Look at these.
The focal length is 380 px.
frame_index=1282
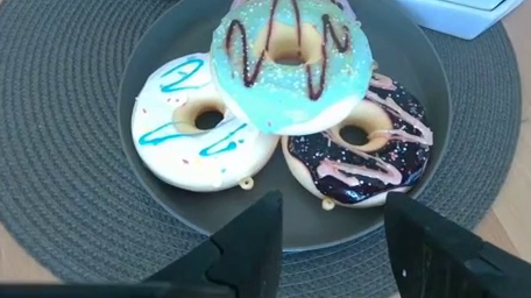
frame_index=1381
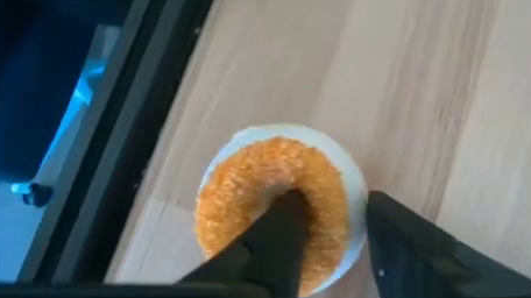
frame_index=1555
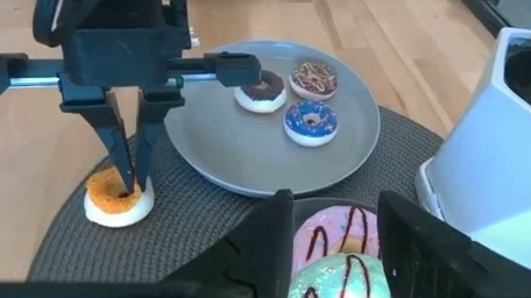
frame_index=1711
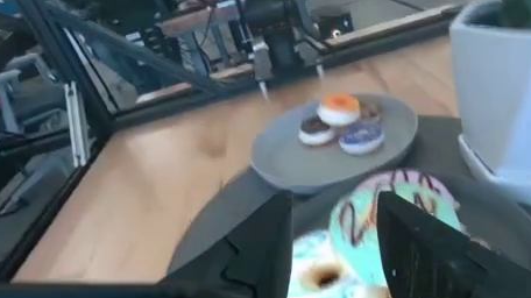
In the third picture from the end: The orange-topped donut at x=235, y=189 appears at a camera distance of 101 mm.
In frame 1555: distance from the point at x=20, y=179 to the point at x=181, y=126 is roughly 130 mm
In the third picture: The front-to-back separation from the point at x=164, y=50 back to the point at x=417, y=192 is 111 mm.
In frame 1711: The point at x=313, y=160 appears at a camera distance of 433 mm.
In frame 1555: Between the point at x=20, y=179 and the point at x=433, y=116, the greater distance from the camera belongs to the point at x=433, y=116.
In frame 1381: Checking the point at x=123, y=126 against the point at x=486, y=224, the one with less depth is the point at x=486, y=224.
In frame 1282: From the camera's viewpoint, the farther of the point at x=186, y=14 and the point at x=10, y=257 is the point at x=186, y=14.
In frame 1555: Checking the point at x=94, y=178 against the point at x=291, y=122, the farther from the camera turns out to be the point at x=291, y=122.
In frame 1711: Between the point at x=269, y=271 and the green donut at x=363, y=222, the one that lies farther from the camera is the green donut at x=363, y=222.
